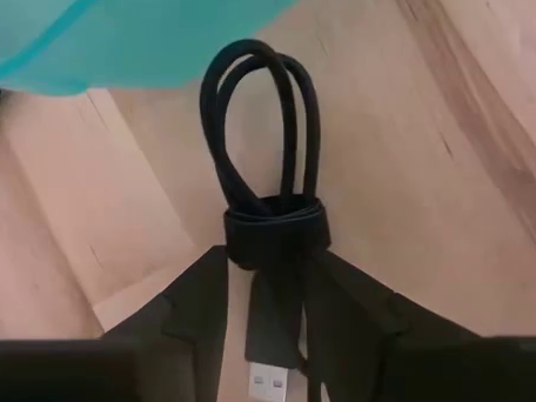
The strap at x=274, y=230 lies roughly 0.016 meters from the fingertips.
